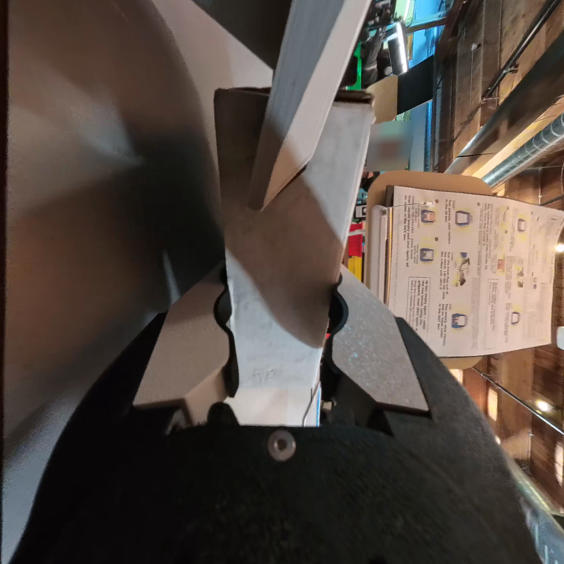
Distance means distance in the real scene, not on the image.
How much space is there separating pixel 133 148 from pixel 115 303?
7.1 centimetres

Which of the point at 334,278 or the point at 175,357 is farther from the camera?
the point at 334,278

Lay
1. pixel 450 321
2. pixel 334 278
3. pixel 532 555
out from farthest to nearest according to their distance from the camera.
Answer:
pixel 450 321
pixel 334 278
pixel 532 555

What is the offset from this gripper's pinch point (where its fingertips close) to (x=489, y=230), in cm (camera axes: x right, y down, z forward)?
(36.6, -7.6, 26.6)

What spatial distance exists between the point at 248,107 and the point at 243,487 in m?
0.100

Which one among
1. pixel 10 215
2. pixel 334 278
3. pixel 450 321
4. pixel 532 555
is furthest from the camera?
pixel 450 321

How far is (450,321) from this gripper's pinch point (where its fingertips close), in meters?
0.393

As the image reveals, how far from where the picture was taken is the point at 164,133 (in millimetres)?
126

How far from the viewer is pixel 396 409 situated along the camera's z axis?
0.200 feet

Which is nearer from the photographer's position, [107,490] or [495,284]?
[107,490]

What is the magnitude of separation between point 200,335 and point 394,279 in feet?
1.223

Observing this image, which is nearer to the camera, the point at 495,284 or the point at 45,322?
the point at 45,322

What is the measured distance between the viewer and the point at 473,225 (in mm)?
411

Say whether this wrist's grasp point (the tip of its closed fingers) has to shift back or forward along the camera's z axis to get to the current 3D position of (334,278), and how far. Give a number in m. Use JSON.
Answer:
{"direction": "back", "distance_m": 0.044}

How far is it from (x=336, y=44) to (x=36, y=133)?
94mm

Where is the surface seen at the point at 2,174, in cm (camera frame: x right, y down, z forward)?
(-8.2, -3.1, 6.9)

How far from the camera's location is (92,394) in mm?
63

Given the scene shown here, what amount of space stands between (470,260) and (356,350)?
0.457m

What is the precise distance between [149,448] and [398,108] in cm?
228.9

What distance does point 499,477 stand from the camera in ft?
0.160

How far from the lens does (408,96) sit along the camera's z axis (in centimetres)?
166.5

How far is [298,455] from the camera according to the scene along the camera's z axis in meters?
0.049

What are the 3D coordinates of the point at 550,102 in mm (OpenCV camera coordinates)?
(2931, -1953, 2582)

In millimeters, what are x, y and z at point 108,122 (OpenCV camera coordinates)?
(-72, -66, 98)

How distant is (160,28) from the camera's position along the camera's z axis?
0.121m

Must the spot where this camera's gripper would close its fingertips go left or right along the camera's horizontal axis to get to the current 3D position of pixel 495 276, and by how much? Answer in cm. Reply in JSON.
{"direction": "right", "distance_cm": 38.7}

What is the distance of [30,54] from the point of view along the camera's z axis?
74 millimetres
